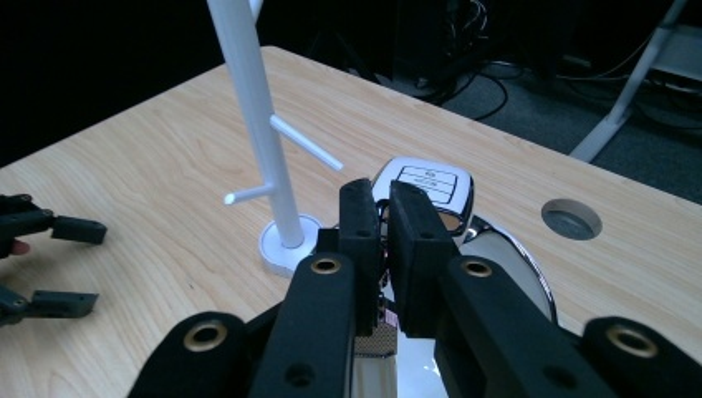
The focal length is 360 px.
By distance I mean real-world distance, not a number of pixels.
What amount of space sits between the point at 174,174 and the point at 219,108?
0.137 meters

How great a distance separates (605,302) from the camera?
26.7cm

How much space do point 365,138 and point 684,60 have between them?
1.339 meters

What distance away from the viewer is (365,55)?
1.615m

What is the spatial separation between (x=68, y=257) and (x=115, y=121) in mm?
239

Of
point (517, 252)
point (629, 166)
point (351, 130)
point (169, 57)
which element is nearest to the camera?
point (517, 252)

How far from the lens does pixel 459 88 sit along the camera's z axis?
1.684 metres

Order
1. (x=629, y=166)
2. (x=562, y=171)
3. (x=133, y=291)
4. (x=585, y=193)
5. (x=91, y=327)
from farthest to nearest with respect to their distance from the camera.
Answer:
(x=629, y=166) → (x=562, y=171) → (x=585, y=193) → (x=133, y=291) → (x=91, y=327)

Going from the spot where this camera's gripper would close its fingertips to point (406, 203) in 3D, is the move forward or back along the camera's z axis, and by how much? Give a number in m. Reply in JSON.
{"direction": "back", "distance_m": 0.019}

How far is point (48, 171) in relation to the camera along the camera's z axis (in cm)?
43.4

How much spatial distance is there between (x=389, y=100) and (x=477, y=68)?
150.3 centimetres

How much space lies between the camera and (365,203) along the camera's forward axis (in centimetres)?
9.5

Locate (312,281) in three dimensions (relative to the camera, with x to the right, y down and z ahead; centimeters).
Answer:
(-0.7, 1.5, 6.8)

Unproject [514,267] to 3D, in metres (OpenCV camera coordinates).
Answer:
(0.083, 0.035, 0.182)

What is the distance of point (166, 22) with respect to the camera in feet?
2.801

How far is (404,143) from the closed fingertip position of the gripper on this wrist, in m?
0.316

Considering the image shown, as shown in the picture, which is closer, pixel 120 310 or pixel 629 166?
pixel 120 310

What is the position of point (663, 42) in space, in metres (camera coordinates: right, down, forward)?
(0.997, -0.498, 1.141)

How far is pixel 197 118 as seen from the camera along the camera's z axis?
488 millimetres

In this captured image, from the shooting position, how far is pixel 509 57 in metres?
1.786

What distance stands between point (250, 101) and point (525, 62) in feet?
6.109

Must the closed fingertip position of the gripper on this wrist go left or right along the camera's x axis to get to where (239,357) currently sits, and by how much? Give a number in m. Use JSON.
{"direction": "left", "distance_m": 0.026}

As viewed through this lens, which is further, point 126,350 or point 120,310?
point 120,310

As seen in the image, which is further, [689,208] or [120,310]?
[689,208]

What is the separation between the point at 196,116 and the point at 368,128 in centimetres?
24.1

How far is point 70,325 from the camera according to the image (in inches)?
11.35

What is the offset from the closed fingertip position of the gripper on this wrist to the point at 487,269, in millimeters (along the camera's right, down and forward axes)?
(18, 7, -41)
